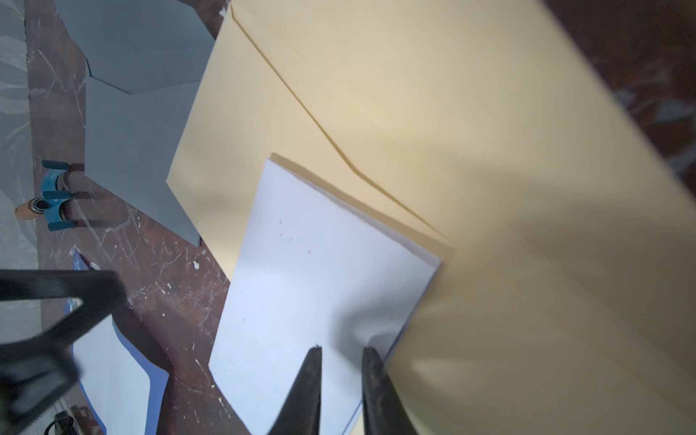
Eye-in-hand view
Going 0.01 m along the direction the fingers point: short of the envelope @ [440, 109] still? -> Yes
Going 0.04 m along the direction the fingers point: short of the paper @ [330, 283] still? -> No
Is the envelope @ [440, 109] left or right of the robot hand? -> Right
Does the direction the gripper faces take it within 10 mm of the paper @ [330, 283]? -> No
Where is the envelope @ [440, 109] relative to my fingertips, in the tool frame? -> 0.032 m right, 0.082 m up, 0.023 m forward
